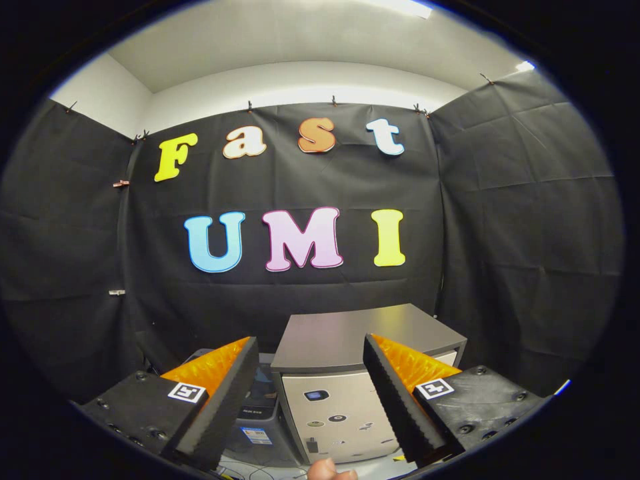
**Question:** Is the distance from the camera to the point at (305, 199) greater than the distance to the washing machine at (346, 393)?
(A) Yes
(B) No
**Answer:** A

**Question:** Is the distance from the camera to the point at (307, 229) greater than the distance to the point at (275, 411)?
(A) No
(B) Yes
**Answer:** B

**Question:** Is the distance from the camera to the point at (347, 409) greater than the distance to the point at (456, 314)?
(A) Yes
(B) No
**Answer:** B

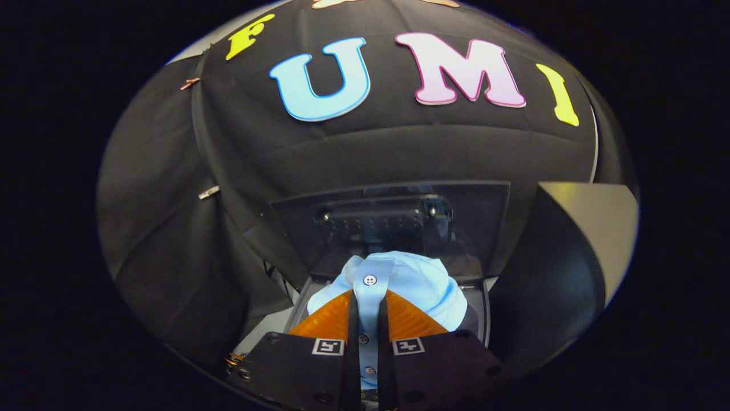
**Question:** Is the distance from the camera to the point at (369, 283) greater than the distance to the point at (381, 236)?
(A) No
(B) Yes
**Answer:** A

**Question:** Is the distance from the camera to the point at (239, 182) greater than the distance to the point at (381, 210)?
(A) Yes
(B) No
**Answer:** A

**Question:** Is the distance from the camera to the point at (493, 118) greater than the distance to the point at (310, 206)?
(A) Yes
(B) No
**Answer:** A

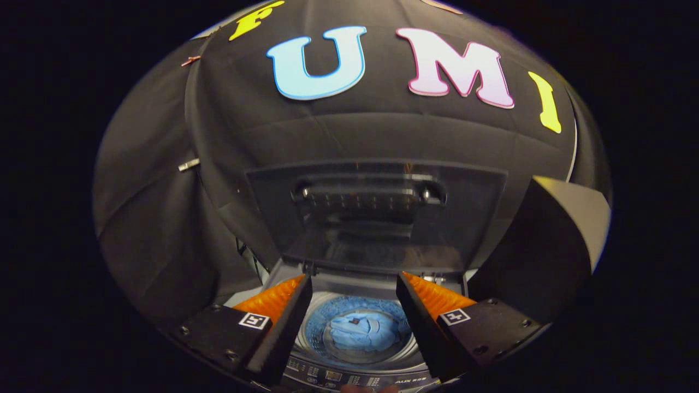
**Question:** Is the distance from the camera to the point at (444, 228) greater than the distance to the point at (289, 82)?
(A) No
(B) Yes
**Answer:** A

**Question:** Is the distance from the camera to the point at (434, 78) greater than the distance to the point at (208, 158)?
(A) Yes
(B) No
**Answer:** B

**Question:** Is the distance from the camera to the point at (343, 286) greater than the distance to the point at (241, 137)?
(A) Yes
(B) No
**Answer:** B

